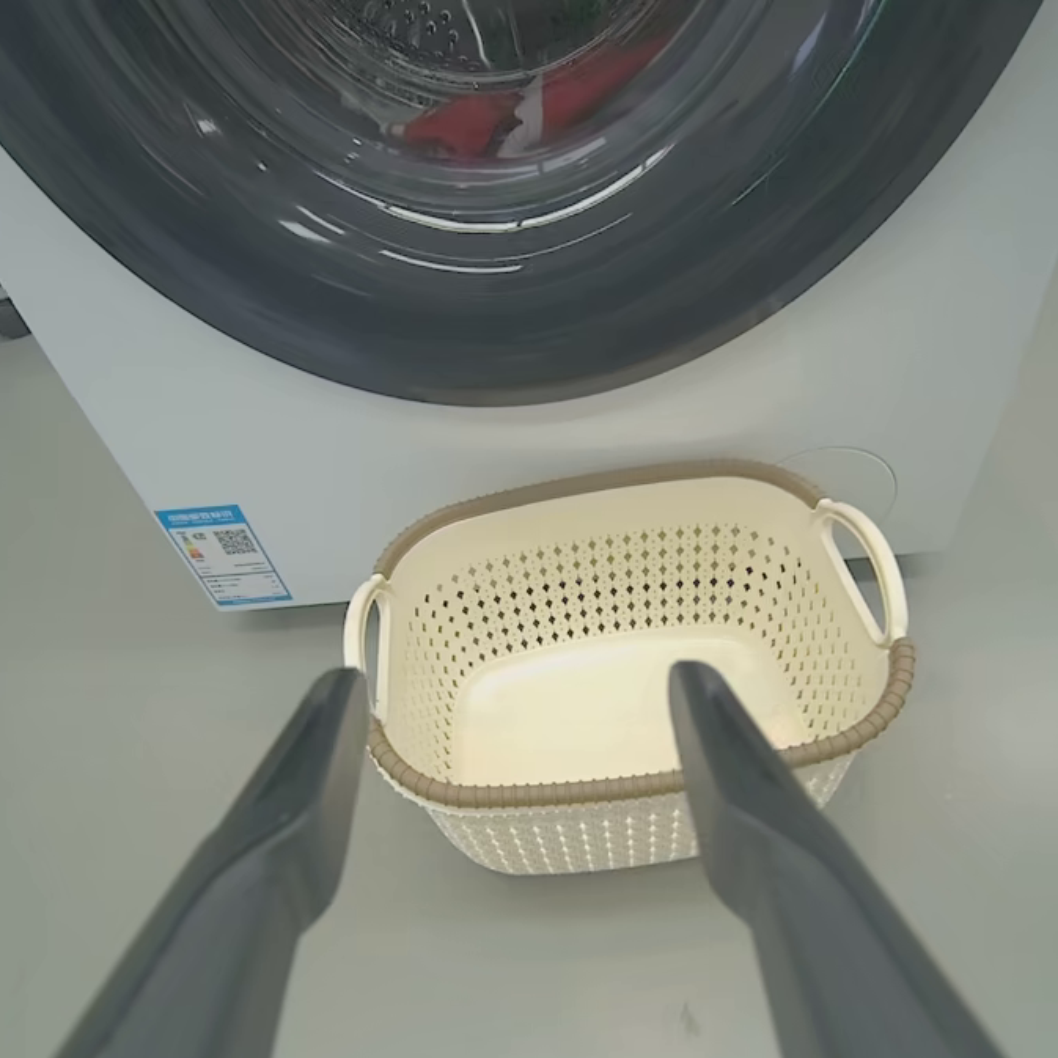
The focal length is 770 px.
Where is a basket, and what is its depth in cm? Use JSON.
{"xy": [566, 584], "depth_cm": 54.1}
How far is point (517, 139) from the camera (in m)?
0.402
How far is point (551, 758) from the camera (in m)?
0.514
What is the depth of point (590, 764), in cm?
51.1
